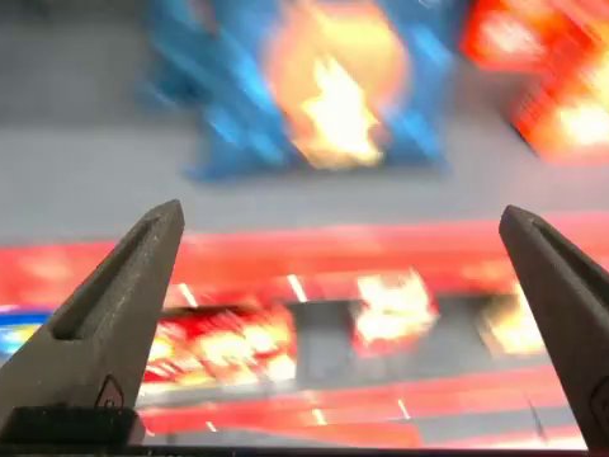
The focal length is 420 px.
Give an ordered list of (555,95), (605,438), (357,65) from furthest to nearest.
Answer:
(555,95) → (357,65) → (605,438)

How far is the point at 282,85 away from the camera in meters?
0.243

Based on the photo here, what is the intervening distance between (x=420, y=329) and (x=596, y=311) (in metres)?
0.611

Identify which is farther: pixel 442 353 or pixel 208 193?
pixel 442 353

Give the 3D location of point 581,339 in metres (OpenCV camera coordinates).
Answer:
(0.057, 0.023, 0.084)

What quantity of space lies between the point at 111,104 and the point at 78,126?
0.033 metres

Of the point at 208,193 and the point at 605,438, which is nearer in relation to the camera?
the point at 605,438

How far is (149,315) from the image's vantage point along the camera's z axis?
0.323 ft

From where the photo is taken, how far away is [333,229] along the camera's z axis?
28.2cm

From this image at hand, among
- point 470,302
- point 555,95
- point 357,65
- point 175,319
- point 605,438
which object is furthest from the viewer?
point 470,302

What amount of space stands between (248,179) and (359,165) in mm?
85

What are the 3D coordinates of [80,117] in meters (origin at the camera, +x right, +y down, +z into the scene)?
(-0.177, -0.088, 0.330)

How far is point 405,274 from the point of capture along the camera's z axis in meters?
0.305

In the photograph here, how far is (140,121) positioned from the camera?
33.0cm

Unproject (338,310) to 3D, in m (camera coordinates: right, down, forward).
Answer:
(0.053, 0.129, 0.650)

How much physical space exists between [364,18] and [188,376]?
49.1 cm

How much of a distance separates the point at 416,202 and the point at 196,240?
157 millimetres

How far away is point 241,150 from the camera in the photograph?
0.868 ft

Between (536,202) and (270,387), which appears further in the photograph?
(270,387)

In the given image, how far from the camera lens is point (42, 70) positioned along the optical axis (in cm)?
36.4

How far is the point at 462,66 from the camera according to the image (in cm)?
42.0

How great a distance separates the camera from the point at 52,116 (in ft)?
1.081

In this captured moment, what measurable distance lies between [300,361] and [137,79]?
1.407ft
